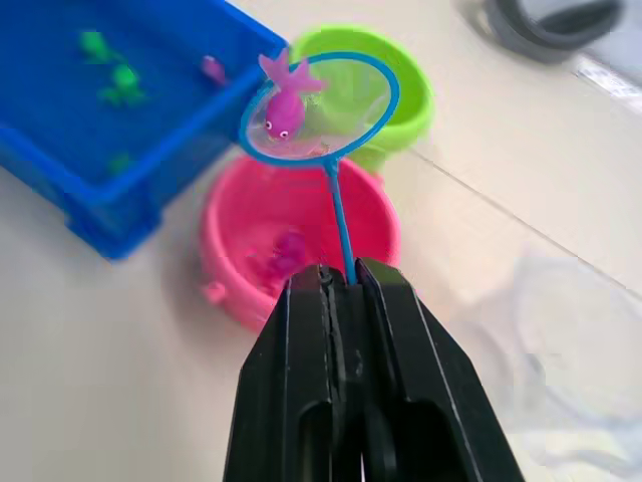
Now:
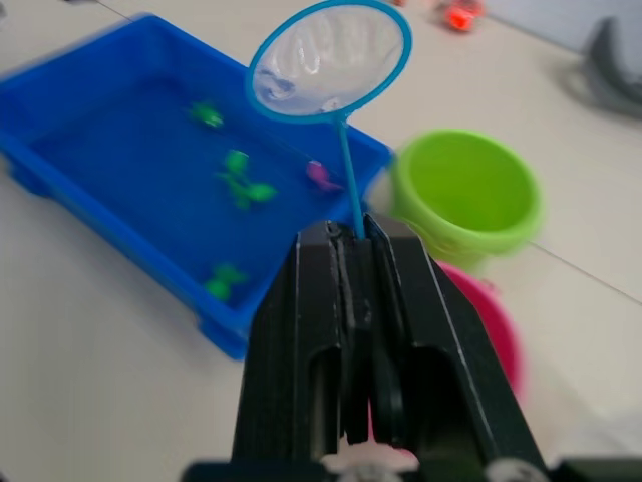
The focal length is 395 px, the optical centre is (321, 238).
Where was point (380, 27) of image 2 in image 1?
out of view
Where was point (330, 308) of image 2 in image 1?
on the gripper
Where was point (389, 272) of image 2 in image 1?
on the gripper
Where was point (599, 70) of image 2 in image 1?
[504, 6]
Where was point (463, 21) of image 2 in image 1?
out of view
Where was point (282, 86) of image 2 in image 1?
out of view
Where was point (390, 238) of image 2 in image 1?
on the gripper
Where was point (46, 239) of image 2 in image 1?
out of view
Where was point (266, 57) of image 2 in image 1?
out of view
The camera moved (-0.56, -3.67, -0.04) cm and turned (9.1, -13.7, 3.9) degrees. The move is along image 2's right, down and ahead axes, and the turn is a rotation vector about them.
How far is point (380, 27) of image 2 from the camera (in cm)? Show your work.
In image 1: out of view, so can't triangulate
Estimated depth ~ 16.9 cm
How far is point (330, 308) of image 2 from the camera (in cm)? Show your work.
In image 1: it moves with the camera, so can't triangulate
Estimated depth ~ 6.2 cm
